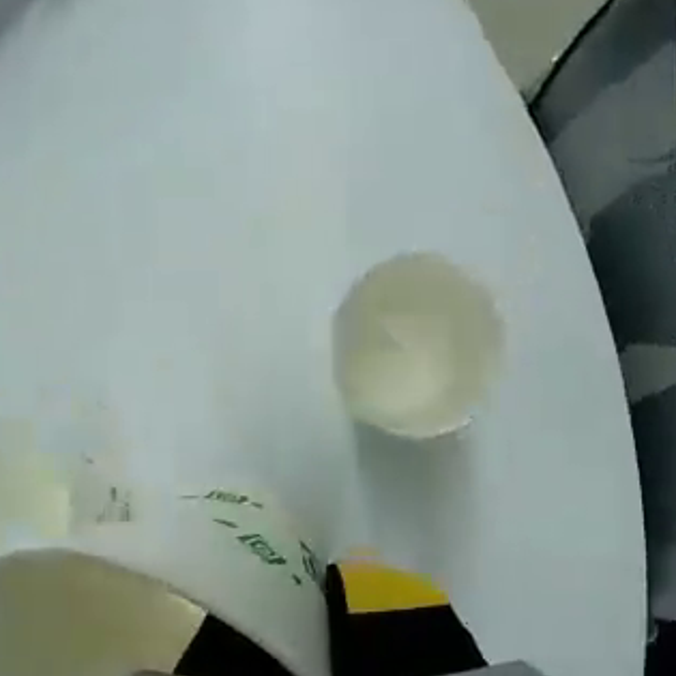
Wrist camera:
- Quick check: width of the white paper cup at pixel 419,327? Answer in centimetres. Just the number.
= 6.8
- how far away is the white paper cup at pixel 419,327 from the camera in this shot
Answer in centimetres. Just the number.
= 18.4
